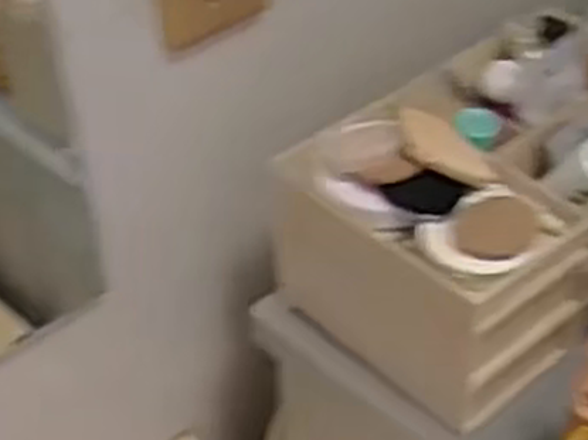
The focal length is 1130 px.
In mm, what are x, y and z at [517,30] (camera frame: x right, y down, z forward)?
(164, -139, 824)

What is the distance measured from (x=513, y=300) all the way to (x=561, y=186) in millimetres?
133

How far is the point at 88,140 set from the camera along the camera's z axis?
0.718 meters

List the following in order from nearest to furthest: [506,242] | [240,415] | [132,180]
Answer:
[506,242] < [132,180] < [240,415]

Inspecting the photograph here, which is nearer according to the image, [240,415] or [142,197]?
[142,197]

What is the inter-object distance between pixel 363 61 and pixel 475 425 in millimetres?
317

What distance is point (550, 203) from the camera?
0.700m

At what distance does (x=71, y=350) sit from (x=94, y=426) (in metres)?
0.088

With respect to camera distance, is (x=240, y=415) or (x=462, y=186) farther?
(x=240, y=415)

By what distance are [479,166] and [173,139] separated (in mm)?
206

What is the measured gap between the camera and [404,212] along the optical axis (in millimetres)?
681

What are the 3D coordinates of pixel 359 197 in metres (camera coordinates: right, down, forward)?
(0.040, -0.014, 0.685)

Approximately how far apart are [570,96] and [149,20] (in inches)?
12.23

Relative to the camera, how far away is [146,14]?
714 mm

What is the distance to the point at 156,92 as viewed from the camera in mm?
745

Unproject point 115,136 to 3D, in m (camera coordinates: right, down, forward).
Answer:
(-0.113, -0.053, 0.732)

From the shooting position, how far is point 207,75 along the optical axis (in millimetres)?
765

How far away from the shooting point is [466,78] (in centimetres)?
84.0

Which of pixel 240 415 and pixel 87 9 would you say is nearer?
pixel 87 9

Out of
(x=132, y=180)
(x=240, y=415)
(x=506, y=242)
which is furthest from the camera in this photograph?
(x=240, y=415)

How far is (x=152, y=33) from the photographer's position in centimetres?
72.3

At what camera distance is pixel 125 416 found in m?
0.872

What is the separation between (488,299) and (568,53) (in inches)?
10.61
